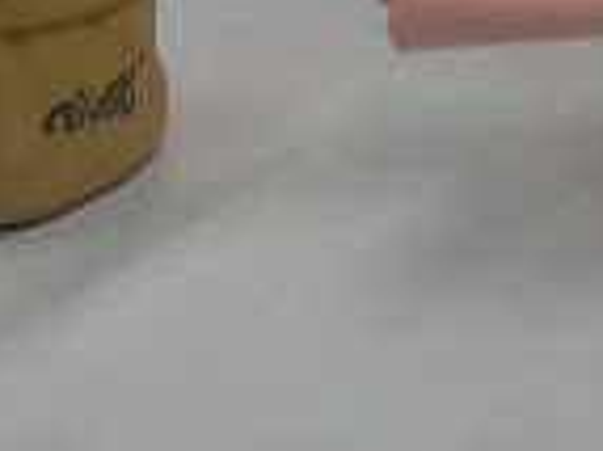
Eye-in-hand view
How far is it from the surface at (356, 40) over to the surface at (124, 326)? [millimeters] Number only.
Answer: 185
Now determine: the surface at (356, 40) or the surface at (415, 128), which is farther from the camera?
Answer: surface at (356, 40)
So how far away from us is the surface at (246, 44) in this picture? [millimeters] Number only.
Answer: 358
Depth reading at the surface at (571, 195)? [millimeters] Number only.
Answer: 284
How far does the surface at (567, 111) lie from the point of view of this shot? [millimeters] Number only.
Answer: 326
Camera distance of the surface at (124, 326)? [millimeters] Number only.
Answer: 225
